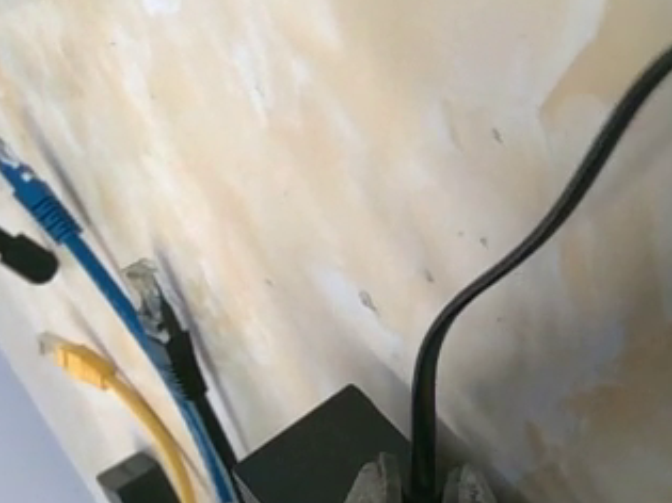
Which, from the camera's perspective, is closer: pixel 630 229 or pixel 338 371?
pixel 630 229

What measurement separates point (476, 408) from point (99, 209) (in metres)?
0.190

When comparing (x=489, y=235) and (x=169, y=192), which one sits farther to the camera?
(x=169, y=192)

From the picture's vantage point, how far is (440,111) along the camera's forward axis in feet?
0.412

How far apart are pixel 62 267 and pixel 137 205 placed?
15.5cm

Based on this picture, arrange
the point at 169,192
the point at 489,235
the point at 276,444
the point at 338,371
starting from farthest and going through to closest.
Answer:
the point at 169,192, the point at 338,371, the point at 276,444, the point at 489,235

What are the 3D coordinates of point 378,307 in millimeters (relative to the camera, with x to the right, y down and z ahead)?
(8, 11, 169)

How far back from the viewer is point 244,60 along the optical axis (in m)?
0.170

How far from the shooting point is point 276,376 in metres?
0.237

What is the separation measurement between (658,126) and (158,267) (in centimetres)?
20.6

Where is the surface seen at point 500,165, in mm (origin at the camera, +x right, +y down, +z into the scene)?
(21, -11, 119)

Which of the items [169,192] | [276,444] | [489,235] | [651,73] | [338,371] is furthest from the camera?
[169,192]

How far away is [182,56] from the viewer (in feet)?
0.631

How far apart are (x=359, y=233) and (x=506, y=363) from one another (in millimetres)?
37

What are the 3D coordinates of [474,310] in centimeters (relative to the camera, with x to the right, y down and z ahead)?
(2.2, 0.9, 14.1)

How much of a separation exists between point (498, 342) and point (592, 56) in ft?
0.174

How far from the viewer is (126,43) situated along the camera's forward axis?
21.6cm

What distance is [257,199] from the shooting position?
194 millimetres

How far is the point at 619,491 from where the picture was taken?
0.127 meters

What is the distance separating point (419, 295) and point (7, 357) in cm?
75.8

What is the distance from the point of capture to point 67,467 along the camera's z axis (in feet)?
2.963

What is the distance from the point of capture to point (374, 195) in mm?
151
